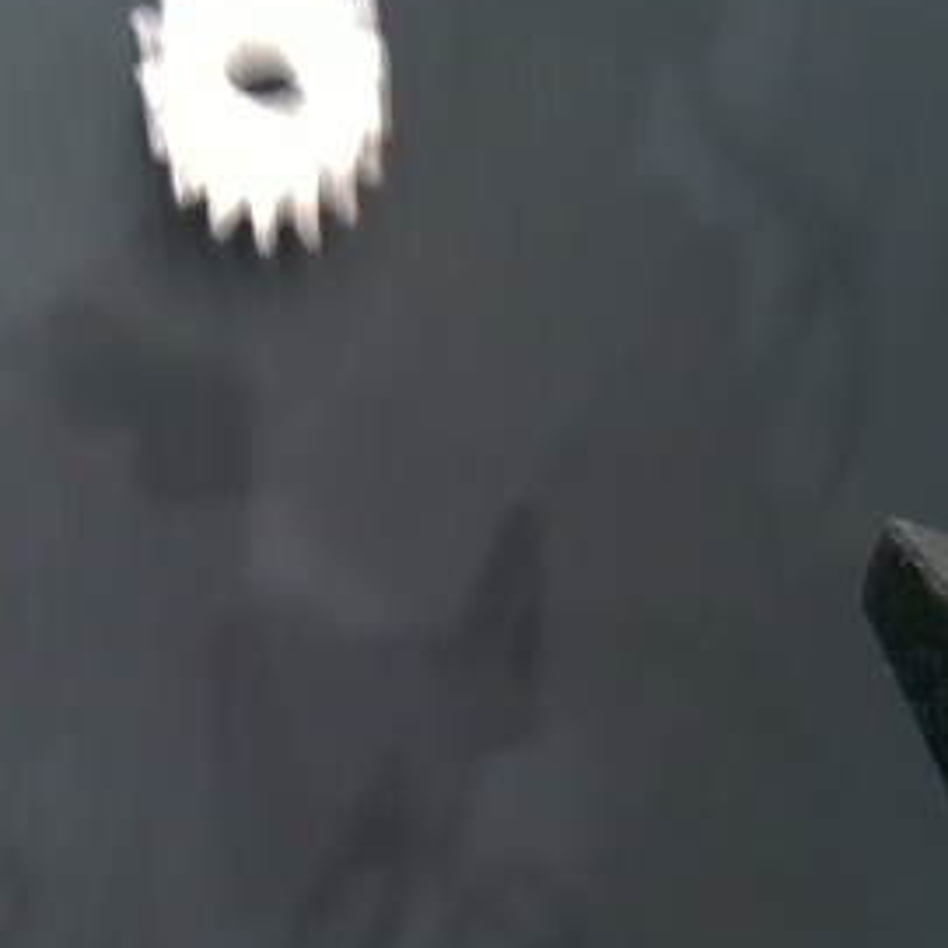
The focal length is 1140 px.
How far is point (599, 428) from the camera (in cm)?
23.6
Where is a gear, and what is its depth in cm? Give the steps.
Pixel: (257, 47)
Edges: (148, 117), (390, 117)
Size in the image = 390 − 148 = 242 px
Real size ≈ 4.3 cm
Depth = focal length × real size / size in the image = 1140 × 4.3 / 242 = 20.3 cm
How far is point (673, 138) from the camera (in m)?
0.23
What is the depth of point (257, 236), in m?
0.20
